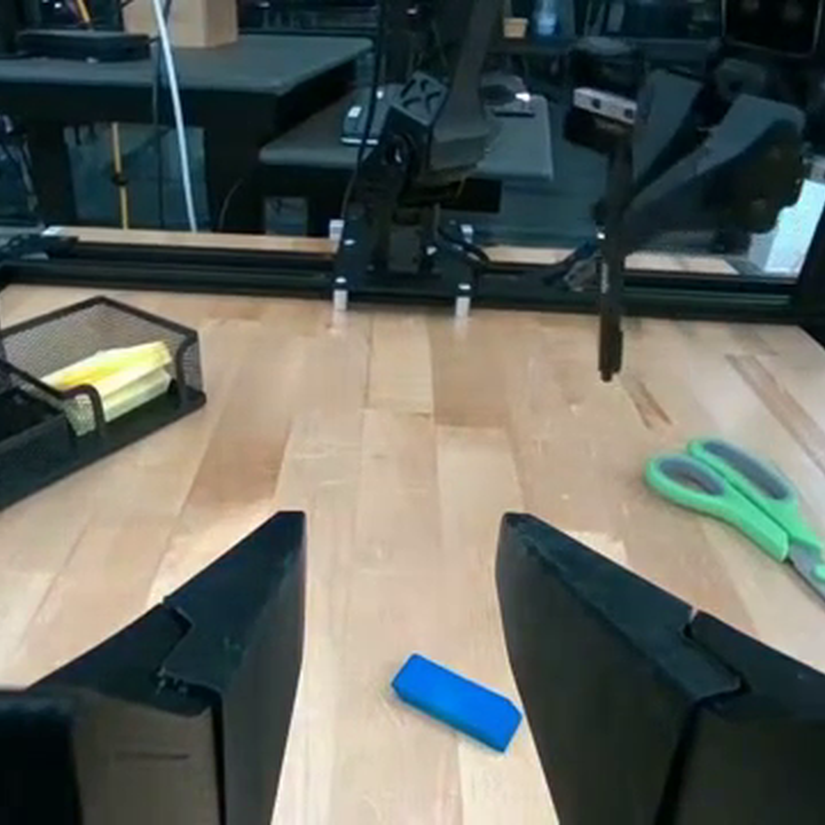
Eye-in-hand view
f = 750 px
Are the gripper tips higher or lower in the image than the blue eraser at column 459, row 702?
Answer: Higher.
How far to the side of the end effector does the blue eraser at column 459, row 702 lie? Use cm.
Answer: 4.2 cm right.
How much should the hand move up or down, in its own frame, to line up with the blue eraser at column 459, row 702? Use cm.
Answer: 15.1 cm down.
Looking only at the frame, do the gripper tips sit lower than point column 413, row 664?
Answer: No.
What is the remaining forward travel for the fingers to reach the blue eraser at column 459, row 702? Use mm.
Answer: 142 mm.
